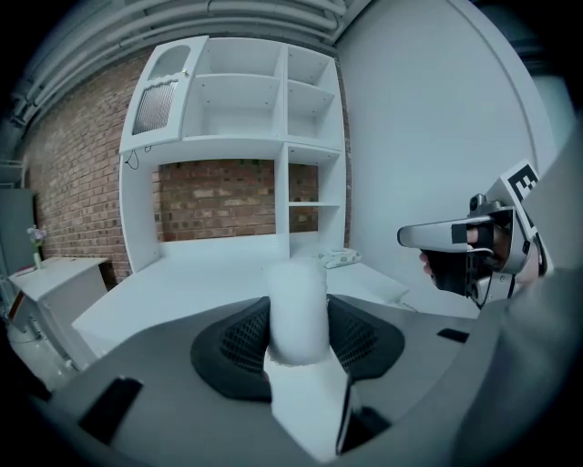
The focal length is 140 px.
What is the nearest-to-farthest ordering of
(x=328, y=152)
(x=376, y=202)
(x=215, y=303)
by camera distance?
1. (x=215, y=303)
2. (x=328, y=152)
3. (x=376, y=202)

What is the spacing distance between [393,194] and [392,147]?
0.279 meters

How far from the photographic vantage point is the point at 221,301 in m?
0.319

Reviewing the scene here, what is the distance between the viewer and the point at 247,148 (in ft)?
1.716

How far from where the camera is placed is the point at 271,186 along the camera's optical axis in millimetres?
787

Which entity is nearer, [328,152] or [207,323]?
[207,323]

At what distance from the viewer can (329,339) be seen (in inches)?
3.15

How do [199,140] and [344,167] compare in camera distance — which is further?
[344,167]

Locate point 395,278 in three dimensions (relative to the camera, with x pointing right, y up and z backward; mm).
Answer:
(611, -276, -679)

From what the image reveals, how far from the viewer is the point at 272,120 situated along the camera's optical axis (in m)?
0.595

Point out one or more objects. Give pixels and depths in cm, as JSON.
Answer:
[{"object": "cylinder", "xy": [299, 311], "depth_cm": 7.6}]

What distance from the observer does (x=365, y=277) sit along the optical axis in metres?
0.429

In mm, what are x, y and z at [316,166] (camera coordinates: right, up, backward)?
(159, 433, -850)

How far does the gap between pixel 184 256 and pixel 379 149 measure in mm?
1277

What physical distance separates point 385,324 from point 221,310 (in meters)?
0.082

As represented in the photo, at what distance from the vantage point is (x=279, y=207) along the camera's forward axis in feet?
2.061

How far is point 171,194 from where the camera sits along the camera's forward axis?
607mm

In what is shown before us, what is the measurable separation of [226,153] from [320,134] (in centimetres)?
53.5
